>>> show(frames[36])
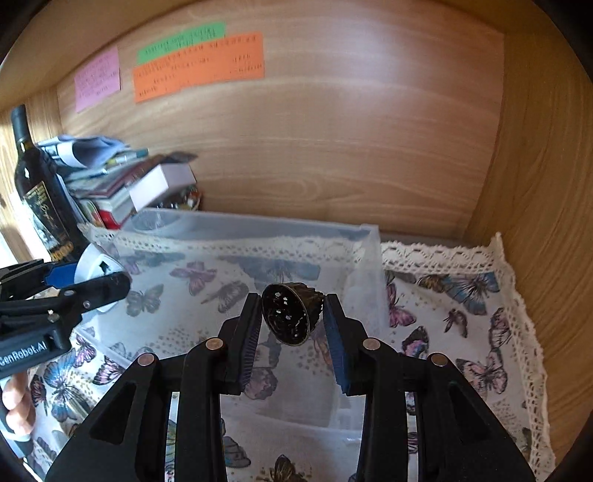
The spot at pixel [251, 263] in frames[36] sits 259 mm from the camera.
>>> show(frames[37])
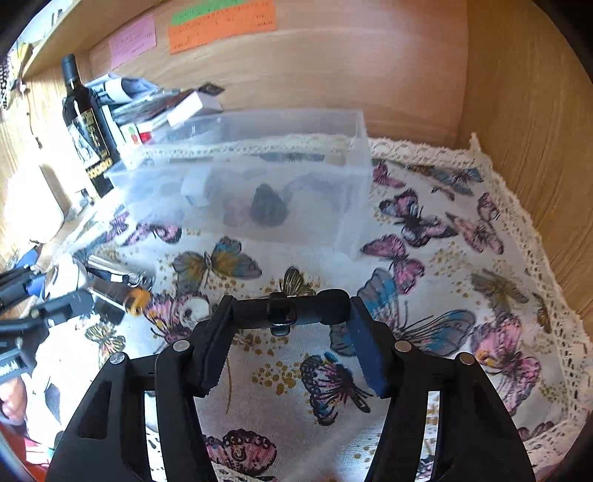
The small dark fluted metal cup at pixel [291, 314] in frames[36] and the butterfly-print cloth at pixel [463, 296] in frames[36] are 221 mm apart.
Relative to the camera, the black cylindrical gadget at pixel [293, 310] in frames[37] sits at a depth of 109 mm.
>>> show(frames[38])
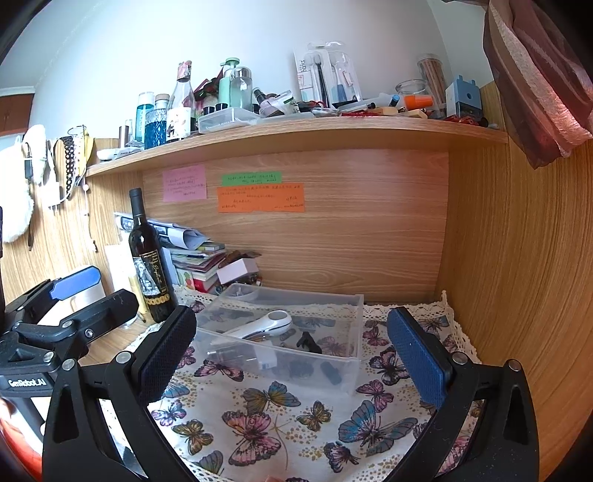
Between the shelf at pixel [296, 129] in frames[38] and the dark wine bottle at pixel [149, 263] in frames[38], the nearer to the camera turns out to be the shelf.
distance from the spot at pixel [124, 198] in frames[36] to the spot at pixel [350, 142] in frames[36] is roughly 311 mm
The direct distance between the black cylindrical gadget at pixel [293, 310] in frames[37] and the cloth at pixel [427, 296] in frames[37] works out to 101 mm.
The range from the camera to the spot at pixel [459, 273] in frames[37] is 141 mm.
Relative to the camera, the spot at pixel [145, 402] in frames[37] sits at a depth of 100 mm.
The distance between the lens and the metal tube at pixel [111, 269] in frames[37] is 179 mm.
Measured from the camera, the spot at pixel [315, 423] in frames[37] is 95 mm away.
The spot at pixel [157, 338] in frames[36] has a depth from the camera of 180 mm.
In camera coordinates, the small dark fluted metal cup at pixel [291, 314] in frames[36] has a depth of 113 mm.
